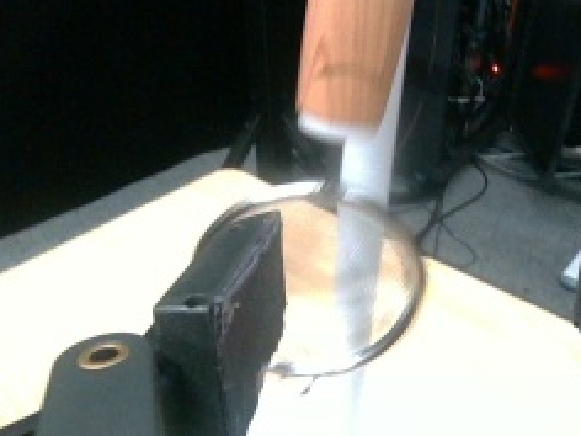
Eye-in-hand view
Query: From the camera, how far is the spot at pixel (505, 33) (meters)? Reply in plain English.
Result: The depth of the spot at pixel (505, 33) is 1.87 meters.
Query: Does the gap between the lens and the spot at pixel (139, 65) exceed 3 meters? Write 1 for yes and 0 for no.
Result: 0
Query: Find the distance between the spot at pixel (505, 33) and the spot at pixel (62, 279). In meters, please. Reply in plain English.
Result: Straight-line distance, the spot at pixel (505, 33) to the spot at pixel (62, 279): 1.80 meters.
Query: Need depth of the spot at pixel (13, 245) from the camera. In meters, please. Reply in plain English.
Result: The range from the camera to the spot at pixel (13, 245) is 1.68 meters.
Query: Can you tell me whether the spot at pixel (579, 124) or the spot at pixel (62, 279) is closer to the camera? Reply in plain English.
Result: Between the spot at pixel (579, 124) and the spot at pixel (62, 279), the one closer to the camera is the spot at pixel (62, 279).
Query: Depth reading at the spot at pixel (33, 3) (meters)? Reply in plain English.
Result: The range from the camera to the spot at pixel (33, 3) is 1.36 meters.
